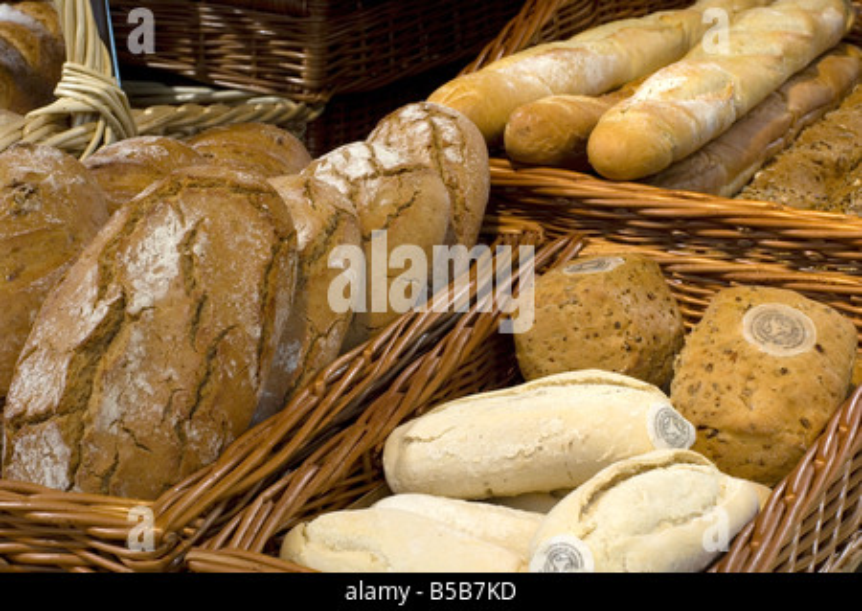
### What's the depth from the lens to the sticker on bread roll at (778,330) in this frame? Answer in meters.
1.05

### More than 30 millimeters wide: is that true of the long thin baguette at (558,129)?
Yes

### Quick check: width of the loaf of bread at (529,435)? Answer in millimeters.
67

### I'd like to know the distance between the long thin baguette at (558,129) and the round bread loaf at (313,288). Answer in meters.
0.36

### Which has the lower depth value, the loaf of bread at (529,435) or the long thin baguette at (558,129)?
loaf of bread

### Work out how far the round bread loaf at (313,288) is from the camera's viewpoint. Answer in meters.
1.01

